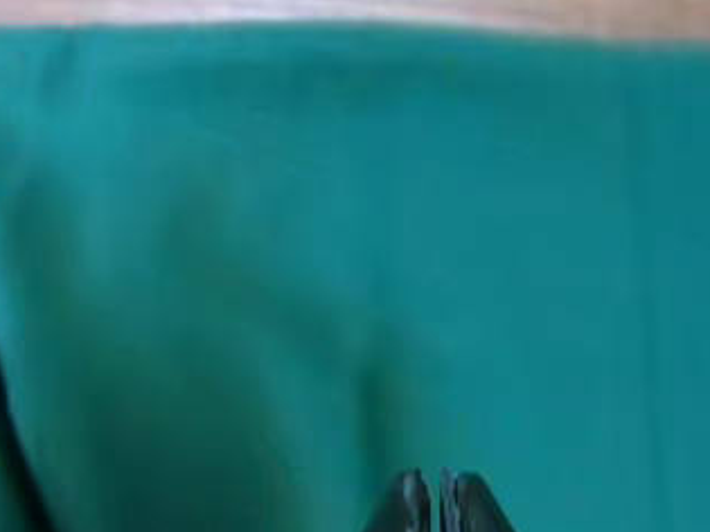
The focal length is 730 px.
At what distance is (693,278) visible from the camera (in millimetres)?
199

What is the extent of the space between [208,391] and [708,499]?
0.17 metres

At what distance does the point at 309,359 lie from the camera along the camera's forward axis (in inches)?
10.02

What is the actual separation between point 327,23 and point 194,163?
7.4cm

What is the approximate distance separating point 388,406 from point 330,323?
3.6 cm

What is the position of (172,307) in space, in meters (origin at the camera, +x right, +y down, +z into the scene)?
(-0.066, 0.015, 0.283)

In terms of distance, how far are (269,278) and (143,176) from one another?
0.07 meters

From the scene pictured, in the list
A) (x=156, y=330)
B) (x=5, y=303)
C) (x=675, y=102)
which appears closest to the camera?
(x=675, y=102)

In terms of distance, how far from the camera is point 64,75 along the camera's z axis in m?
0.33

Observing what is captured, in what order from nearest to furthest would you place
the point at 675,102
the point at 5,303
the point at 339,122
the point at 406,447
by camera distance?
1. the point at 675,102
2. the point at 406,447
3. the point at 339,122
4. the point at 5,303

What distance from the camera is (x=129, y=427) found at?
27.7cm

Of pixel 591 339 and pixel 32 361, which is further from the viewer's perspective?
pixel 32 361

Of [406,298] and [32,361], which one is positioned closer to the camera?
[406,298]

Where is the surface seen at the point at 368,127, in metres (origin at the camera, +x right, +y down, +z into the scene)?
(0.005, -0.049, 0.257)

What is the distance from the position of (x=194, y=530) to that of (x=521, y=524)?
0.372 feet

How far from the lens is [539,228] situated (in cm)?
22.2

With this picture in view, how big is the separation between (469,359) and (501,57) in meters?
0.10

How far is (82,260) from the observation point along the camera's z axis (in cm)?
30.5

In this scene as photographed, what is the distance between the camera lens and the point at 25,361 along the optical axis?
0.979ft

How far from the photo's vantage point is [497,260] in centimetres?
22.8

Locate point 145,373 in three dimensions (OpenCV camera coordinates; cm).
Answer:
(-7.5, 3.9, 28.1)

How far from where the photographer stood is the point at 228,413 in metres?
0.26

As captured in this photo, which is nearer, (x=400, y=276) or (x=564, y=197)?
(x=564, y=197)
